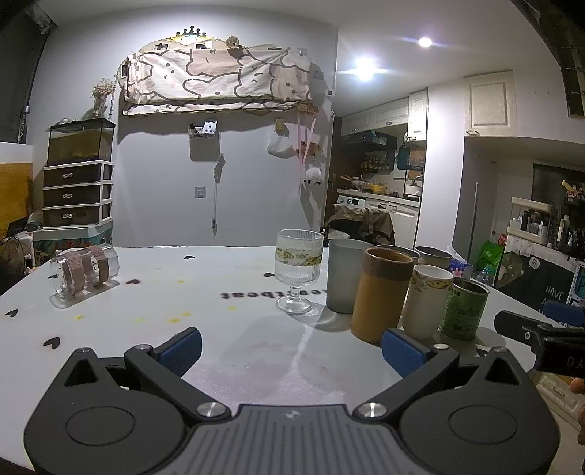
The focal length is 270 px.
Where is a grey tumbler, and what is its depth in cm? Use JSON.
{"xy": [346, 253], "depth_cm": 40.6}
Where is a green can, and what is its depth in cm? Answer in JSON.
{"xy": [468, 296], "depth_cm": 34.9}
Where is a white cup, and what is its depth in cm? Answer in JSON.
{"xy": [431, 282], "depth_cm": 33.2}
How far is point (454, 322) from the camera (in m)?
0.370
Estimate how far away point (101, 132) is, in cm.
87.3
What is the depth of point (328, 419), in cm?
5.7
